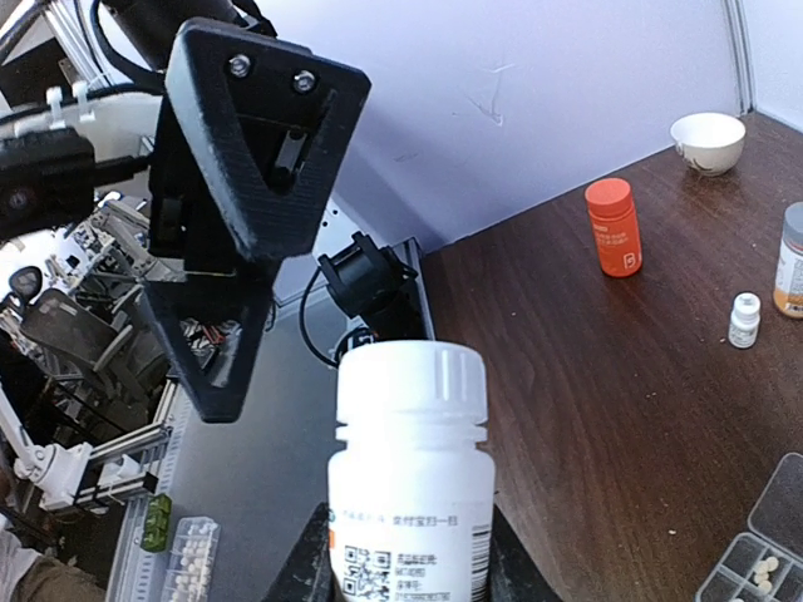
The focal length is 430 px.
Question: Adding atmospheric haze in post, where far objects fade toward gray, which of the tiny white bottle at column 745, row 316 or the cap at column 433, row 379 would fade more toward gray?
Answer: the tiny white bottle

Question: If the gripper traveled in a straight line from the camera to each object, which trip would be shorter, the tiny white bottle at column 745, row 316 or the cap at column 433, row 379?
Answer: the cap

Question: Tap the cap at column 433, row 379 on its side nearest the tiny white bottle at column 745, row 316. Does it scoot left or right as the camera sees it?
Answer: left

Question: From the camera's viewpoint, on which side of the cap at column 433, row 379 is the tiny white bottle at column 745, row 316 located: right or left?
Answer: right

